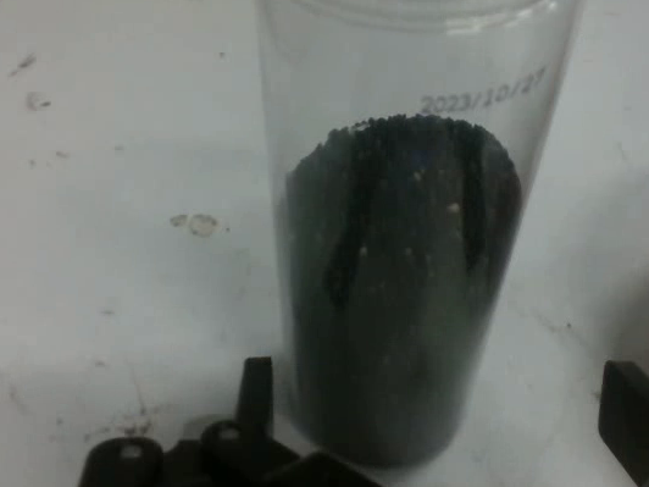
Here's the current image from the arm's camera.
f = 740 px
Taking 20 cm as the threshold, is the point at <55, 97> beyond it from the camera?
yes

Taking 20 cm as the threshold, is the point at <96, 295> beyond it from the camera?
yes

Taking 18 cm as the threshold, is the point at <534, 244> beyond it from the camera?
yes

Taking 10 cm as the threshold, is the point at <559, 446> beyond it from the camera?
yes

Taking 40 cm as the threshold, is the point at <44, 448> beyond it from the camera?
no

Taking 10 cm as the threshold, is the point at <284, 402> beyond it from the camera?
yes

